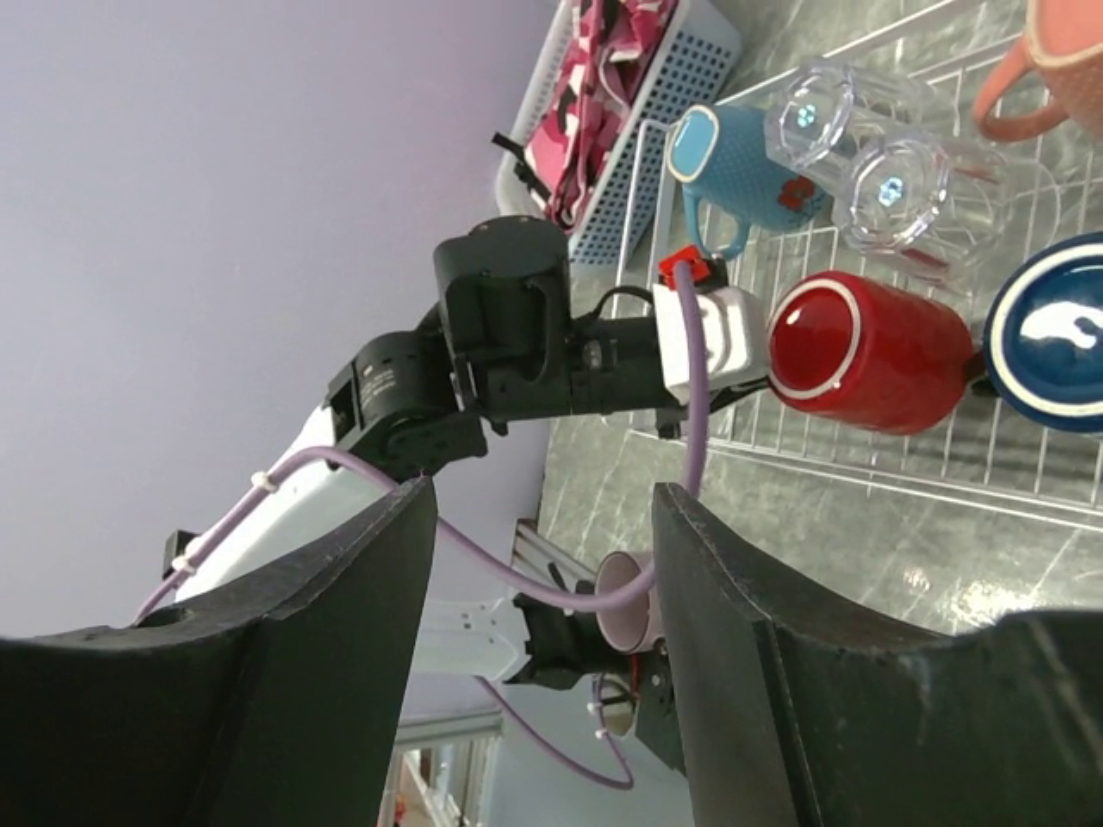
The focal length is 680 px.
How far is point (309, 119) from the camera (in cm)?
79.5
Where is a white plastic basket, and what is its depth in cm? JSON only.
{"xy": [698, 50], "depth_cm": 61.9}
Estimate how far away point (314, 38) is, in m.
0.786
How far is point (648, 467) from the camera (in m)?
0.735
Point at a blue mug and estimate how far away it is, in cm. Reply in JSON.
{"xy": [717, 159], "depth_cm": 45.8}
